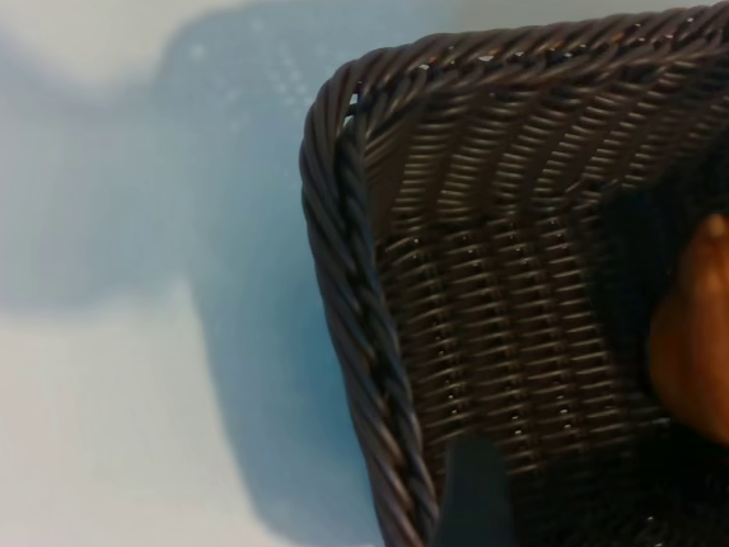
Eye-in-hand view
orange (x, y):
column 722, row 353
